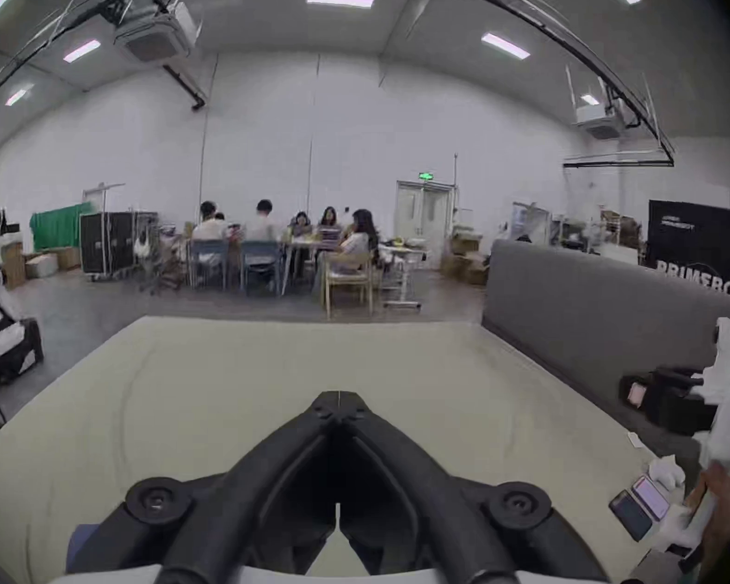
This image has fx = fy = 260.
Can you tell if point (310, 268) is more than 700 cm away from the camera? no
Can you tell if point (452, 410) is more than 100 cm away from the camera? no
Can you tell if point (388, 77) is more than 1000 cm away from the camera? no
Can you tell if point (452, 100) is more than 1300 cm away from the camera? no
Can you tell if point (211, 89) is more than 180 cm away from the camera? yes
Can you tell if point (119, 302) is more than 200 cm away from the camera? yes
